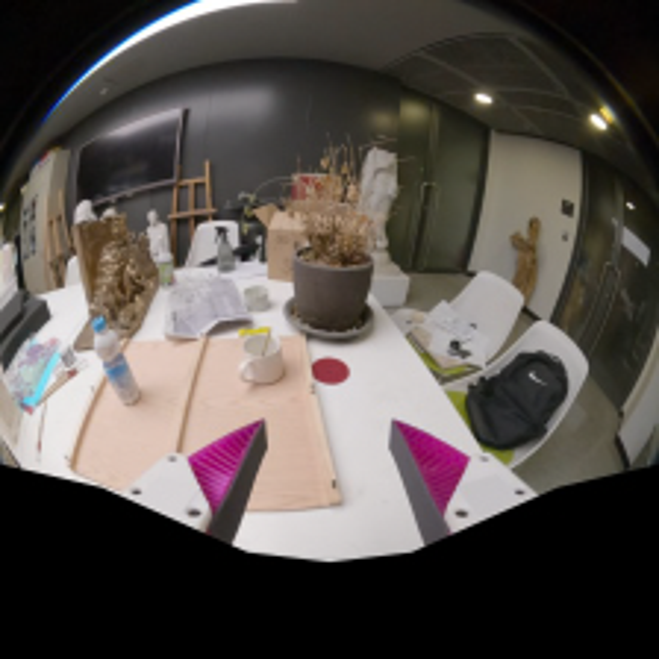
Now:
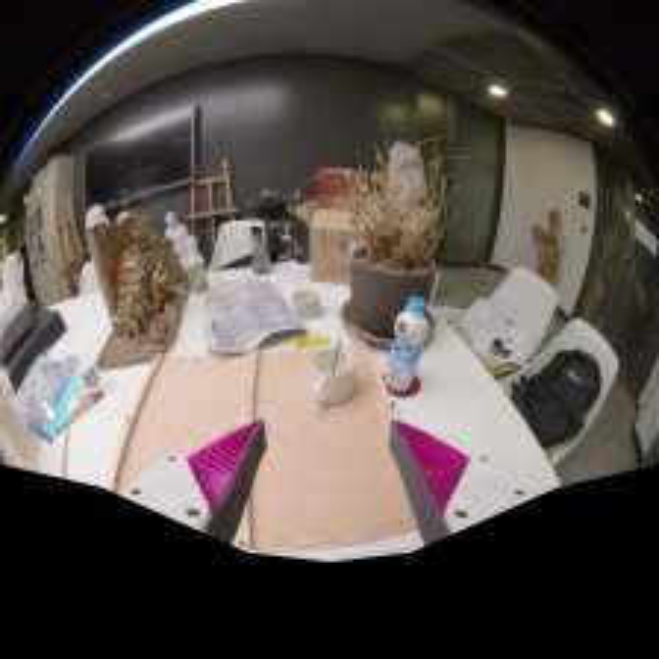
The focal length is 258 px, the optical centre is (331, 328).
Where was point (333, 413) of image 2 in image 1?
[260, 392]
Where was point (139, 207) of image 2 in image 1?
[123, 205]
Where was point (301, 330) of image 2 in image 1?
[246, 321]
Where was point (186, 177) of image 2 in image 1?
[169, 178]
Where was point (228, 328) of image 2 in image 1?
[185, 317]
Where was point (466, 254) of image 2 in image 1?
[442, 260]
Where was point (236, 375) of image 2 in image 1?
[184, 357]
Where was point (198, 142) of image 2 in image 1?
[184, 143]
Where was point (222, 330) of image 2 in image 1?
[179, 319]
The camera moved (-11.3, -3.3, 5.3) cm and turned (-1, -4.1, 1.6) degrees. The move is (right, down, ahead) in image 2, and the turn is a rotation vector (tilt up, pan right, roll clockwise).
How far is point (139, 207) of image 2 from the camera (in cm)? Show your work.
In image 1: (123, 205)
Lens distortion: too large to triangulate
Depth by eye ≈ 187.1 cm
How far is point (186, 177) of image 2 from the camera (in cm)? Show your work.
In image 1: (169, 178)
Lens distortion: too large to triangulate
Depth by eye ≈ 183.0 cm
